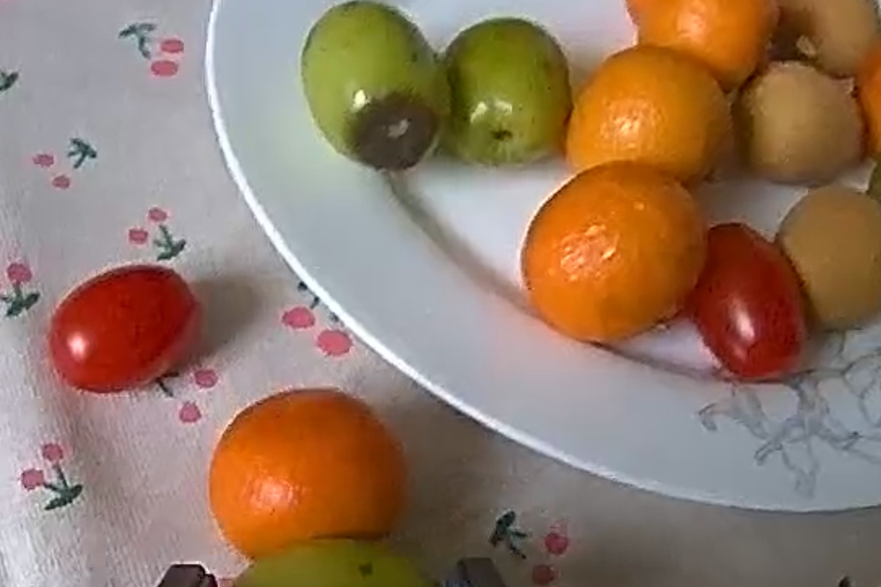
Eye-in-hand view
Of left or right, which half of the picture lacks the loose red tomato at (x=125, y=327)?
=> right
The arm must reach the loose red tomato at (x=125, y=327), starting from the loose orange at (x=309, y=473); which direction across the image is that, right or left?
=> left
